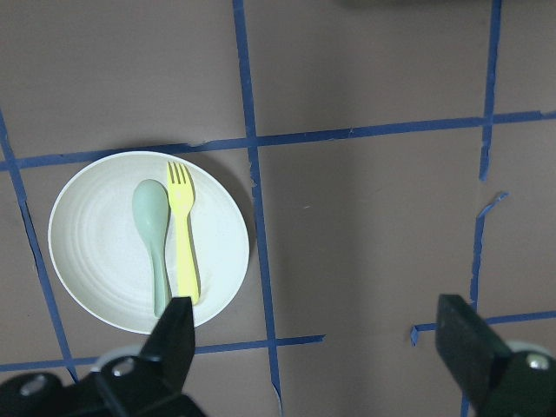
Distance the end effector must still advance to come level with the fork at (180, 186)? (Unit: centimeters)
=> 25 centimeters
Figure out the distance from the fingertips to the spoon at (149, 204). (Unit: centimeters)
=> 29 centimeters
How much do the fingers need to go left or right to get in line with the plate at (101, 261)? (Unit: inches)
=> Left by 9 inches
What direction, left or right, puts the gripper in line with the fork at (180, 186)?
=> Left
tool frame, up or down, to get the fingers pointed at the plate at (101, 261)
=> Down
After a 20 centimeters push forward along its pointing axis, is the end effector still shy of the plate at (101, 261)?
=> Yes
